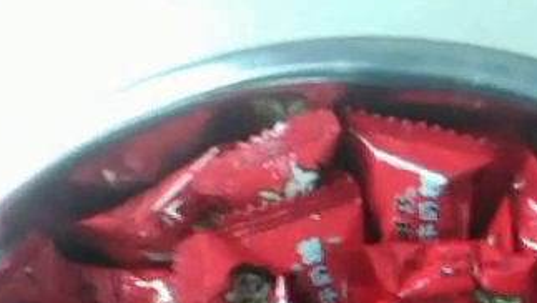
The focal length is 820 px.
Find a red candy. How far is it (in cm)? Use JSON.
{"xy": [423, 168], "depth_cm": 15.3}
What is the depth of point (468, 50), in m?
0.145
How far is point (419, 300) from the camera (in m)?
0.146
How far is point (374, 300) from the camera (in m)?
0.159
